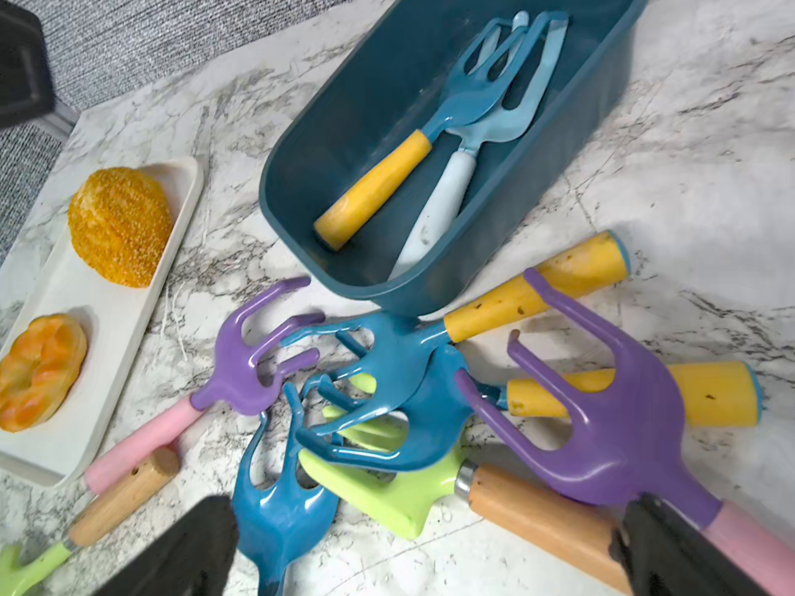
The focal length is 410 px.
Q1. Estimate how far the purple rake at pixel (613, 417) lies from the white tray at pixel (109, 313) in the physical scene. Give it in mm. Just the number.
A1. 468

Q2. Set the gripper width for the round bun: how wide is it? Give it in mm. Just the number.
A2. 98

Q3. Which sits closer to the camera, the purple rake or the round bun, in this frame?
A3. purple rake

